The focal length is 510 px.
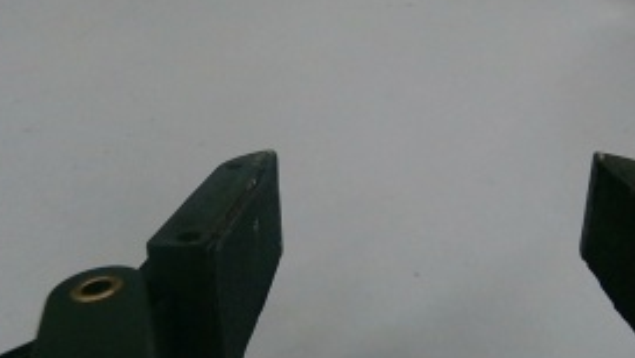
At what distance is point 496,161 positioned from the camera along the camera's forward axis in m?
0.216

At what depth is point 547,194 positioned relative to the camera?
201 mm

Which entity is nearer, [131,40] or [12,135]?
[12,135]

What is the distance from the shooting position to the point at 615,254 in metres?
0.085

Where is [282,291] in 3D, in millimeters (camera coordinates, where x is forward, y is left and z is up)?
(180, 11, -39)

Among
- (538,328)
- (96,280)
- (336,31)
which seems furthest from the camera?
(336,31)

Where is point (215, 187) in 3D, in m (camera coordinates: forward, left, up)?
(0.088, 0.017, -0.001)

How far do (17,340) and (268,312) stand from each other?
7.9 cm

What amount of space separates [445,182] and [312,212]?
0.057 meters

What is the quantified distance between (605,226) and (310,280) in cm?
11.3

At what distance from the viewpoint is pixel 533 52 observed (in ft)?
0.899

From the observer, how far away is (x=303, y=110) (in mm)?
249

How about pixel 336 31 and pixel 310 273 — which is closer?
pixel 310 273

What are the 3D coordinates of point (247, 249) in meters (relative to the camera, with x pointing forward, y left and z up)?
(0.085, 0.011, -0.011)

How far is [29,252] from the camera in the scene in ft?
0.655

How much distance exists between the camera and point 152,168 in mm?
227

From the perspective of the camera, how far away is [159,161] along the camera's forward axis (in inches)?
9.03

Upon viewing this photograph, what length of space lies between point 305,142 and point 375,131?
1.30 inches

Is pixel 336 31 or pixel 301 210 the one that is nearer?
pixel 301 210

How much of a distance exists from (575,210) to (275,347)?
0.128m

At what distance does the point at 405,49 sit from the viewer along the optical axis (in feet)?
0.922

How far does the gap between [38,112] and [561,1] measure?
0.312 meters

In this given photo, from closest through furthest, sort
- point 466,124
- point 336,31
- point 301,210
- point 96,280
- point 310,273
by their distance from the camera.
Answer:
point 96,280
point 310,273
point 301,210
point 466,124
point 336,31
